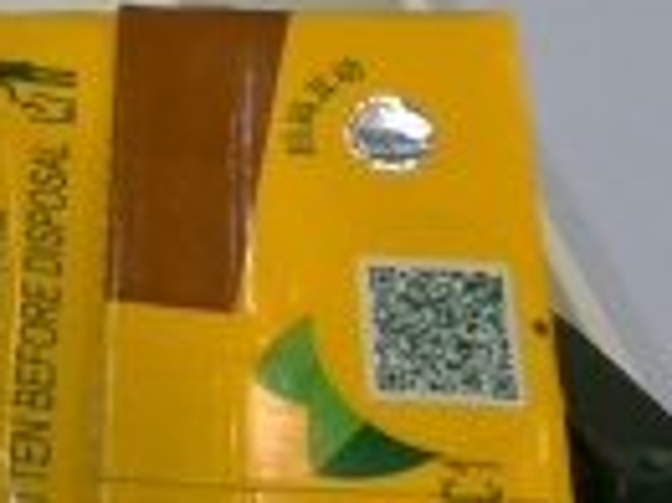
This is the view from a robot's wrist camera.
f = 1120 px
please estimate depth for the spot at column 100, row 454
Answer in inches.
That's 3.0 in.
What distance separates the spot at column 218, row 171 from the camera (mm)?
It's about 86 mm away.
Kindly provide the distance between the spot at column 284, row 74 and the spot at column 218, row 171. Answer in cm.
That's roughly 1.0 cm.
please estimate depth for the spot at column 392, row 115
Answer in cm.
Estimated at 9.0 cm.
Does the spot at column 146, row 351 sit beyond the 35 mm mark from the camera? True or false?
True
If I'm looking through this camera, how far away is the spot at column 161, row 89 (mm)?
About 89 mm.
